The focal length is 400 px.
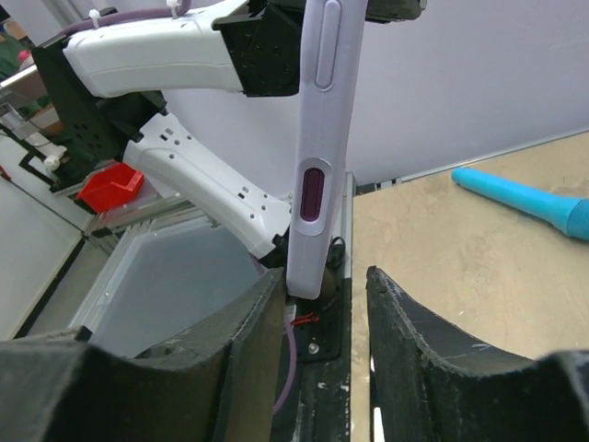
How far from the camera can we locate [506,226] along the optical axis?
0.533m

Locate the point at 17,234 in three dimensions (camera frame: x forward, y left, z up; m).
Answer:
(2.607, 1.717, -0.084)

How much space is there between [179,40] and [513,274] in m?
0.446

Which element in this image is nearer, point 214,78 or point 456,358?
point 456,358

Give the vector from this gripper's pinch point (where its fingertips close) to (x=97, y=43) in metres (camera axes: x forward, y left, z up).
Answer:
(0.213, 0.181, 0.182)

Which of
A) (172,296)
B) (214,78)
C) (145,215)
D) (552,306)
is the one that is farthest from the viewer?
(145,215)

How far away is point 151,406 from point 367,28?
0.644 m

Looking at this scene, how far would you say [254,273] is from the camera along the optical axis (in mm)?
691

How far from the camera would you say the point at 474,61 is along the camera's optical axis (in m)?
0.605

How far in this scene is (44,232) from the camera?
2.779m

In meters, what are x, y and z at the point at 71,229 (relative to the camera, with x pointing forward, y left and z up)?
(2.972, 1.586, -0.064)

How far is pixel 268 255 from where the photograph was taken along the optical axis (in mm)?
481

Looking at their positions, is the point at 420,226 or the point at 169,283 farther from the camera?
the point at 169,283

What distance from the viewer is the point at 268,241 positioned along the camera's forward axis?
471 millimetres

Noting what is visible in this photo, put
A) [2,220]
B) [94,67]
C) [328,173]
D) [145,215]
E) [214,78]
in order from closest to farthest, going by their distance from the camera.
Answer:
[328,173] < [214,78] < [94,67] < [145,215] < [2,220]

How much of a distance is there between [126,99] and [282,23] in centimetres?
23.5

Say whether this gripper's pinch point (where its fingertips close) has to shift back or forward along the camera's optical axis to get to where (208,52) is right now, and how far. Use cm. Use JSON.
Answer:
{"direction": "forward", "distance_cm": 16.5}

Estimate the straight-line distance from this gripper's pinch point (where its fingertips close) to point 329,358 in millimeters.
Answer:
387

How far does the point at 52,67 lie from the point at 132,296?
51.2cm

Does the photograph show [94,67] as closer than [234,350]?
No

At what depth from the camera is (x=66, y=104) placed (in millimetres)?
419

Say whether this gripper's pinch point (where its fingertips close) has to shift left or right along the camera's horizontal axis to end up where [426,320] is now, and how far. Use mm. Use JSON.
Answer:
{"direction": "right", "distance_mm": 20}

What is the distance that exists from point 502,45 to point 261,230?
0.463 metres

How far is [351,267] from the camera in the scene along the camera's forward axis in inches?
23.96

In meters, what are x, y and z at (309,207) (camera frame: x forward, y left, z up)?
(0.114, -0.005, 0.004)

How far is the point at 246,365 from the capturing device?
0.254 feet

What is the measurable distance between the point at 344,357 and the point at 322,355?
0.029 metres
